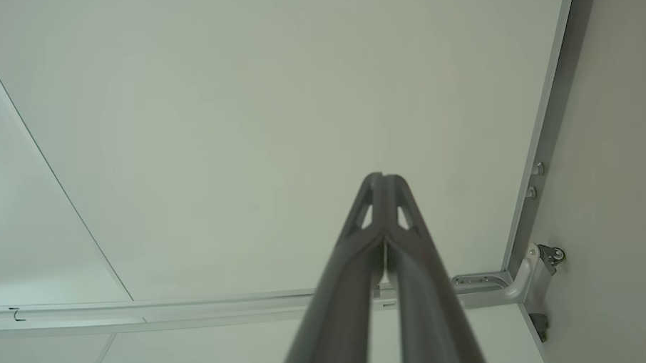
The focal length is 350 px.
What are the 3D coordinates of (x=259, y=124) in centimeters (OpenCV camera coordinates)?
(-14.1, -13.1, 81.8)

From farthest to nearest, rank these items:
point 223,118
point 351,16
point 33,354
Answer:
point 33,354
point 223,118
point 351,16

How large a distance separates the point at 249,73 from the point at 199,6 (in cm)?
15.4

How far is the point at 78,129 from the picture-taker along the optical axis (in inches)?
33.70

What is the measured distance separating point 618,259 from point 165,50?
1.009 metres

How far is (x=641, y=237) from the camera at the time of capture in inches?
22.23

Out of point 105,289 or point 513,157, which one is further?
point 105,289

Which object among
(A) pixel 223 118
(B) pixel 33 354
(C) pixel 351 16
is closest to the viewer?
(C) pixel 351 16

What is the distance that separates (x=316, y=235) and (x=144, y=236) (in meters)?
0.470

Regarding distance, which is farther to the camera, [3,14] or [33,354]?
[33,354]

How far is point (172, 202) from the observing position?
967 mm

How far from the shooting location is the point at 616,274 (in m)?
0.642

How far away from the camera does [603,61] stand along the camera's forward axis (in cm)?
60.7

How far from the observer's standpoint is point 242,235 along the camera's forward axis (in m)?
1.020

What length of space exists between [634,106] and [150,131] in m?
1.000

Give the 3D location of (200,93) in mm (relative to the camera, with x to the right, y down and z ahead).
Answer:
(-263, -192, 784)

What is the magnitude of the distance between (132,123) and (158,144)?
0.069 meters

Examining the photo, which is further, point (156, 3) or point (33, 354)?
point (33, 354)

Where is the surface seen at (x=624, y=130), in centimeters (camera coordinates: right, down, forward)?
(56.6, -9.4, 57.4)

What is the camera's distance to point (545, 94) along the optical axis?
71.8cm

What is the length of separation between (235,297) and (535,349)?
2.839ft

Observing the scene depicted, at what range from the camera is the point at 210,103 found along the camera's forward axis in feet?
2.613

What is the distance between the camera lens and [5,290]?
1.164 m
